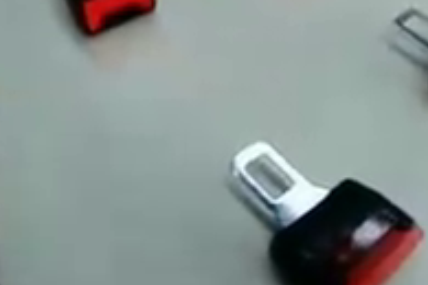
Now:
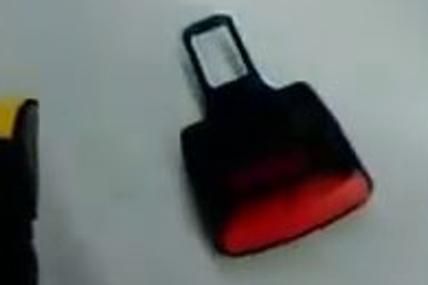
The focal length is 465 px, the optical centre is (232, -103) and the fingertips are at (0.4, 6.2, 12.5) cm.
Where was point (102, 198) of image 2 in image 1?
out of view
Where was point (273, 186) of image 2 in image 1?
[365, 253]
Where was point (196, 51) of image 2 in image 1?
[247, 176]
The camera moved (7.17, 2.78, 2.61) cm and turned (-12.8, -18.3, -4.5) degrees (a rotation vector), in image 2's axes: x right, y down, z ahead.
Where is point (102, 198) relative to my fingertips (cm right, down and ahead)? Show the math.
Same point in image 1: out of view, so can't triangulate
Estimated depth ~ 13.8 cm
Right of the camera ~ -4.7 cm
Down from the camera ~ 10.9 cm
From the fingertips = (right, down, depth) - fingertips = (-4.7, 10.9, 13.8) - (0.4, 6.2, 12.5) = (-5.1, 4.7, 1.3) cm
Would the fingertips close on that exact spot? no
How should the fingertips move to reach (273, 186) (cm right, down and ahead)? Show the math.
Same point in image 1: (365, 253)
Lens distortion: too large to triangulate
Estimated depth ~ 11.1 cm
Right of the camera ~ 1.1 cm
Down from the camera ~ 8.1 cm
From the fingertips = (right, down, depth) - fingertips = (1.1, 8.1, 11.1) - (0.4, 6.2, 12.5) = (0.7, 1.9, -1.4) cm
Would the fingertips close on that exact spot? no
